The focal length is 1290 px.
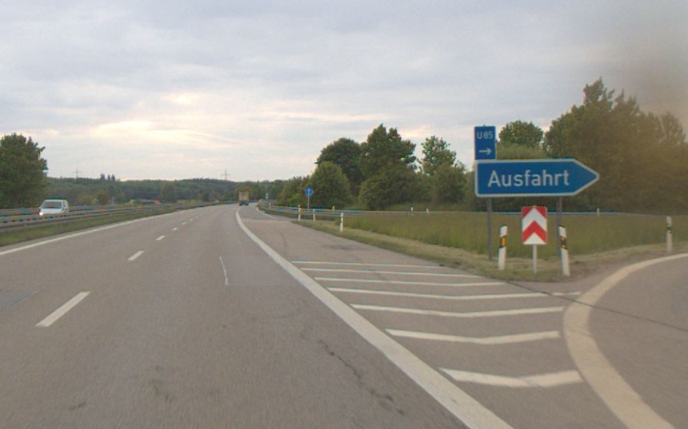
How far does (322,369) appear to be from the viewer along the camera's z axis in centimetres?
1178

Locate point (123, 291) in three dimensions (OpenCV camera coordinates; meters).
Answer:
(-3.66, 1.23, 21.25)

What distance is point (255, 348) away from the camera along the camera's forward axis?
1333cm

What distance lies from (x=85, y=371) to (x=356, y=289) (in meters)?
11.4

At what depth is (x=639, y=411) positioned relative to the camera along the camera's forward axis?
31.6 feet

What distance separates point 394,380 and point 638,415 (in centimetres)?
240

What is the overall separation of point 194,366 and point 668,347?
523 cm

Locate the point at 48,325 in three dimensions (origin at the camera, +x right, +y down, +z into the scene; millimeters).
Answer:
(-3574, 1285, 15405)

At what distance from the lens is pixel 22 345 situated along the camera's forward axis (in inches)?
524

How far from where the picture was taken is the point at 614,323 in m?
16.9

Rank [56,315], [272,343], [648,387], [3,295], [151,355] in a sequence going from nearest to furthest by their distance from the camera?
[648,387] → [151,355] → [272,343] → [56,315] → [3,295]

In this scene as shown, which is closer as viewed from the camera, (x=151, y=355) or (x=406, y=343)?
(x=151, y=355)

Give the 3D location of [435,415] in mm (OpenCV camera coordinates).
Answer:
(647, 1370, 9340)

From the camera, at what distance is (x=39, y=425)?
340 inches

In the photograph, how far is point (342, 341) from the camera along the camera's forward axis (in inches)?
556

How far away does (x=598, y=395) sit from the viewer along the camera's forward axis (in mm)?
10466

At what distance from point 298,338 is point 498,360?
2.76m

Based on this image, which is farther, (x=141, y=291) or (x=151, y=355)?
(x=141, y=291)

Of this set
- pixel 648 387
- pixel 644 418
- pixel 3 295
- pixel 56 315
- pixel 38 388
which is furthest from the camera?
pixel 3 295

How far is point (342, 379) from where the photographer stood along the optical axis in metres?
11.2

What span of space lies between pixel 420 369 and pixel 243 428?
3504 millimetres

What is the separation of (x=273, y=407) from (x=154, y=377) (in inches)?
70.5
